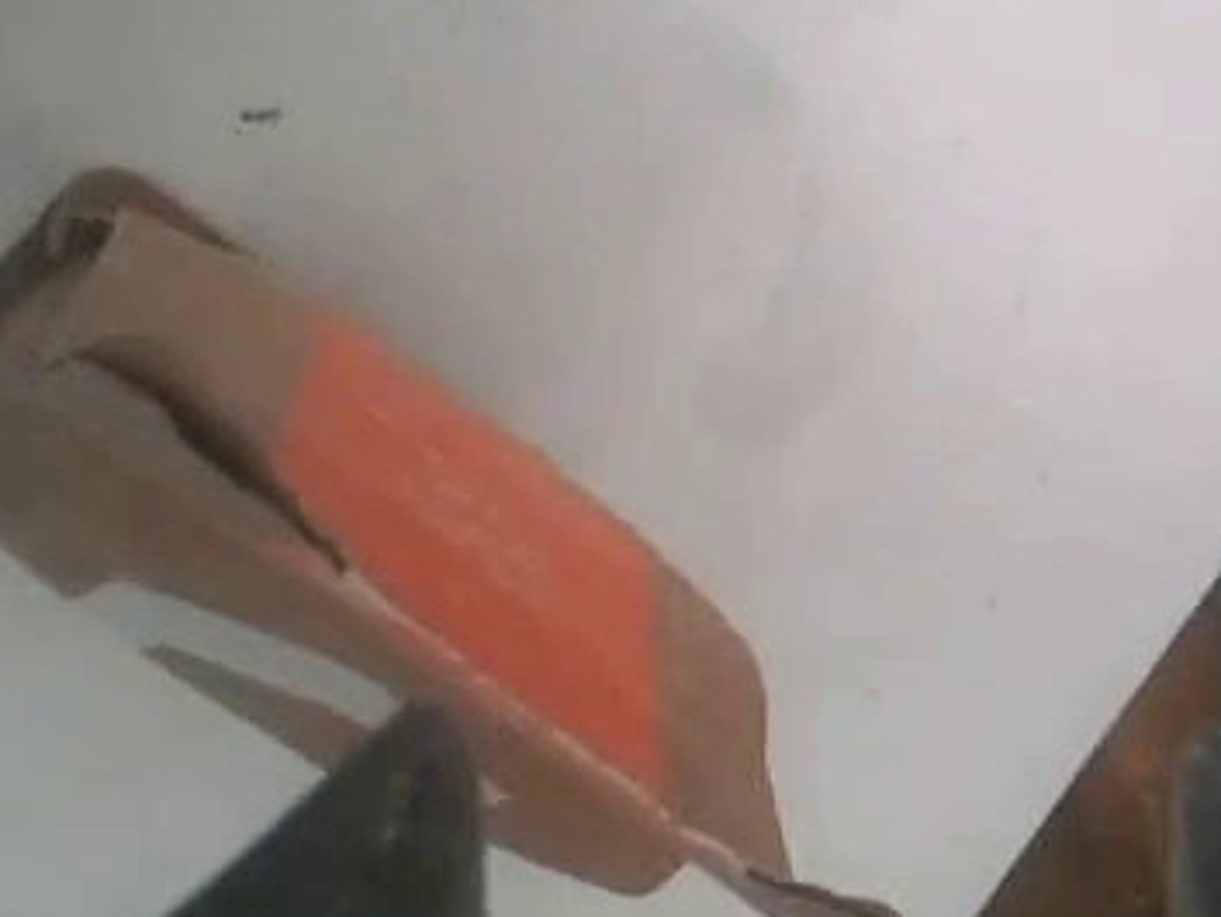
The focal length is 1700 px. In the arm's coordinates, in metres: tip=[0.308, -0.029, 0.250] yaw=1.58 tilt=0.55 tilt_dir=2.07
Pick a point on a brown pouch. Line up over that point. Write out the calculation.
Brown pouch: at (195, 448)
Where the gripper would land: (438, 586)
Offset right in the image ≈ -0.027 m
Offset up in the image ≈ 0.017 m
Image right, in the arm's axes = (cos(yaw), sin(yaw)) = (cos(1.58), sin(1.58)) = (-0.009, 1.000)
Image up, in the arm's axes = (-sin(yaw), cos(yaw)) = (-1.000, -0.009)
Move = offset right × image right + offset up × image up = -0.027 × (-0.009, 1.000) + 0.017 × (-1.000, -0.009) = (-0.017, -0.027) m
New position = tip + move = (0.308, -0.029) + (-0.017, -0.027) = (0.291, -0.056) m
Length of the move = √((-0.017)² + (-0.027)²) = 0.032 m
Lined up before moving (within 0.02 m)? 0.032 ≥ 0.02, so no
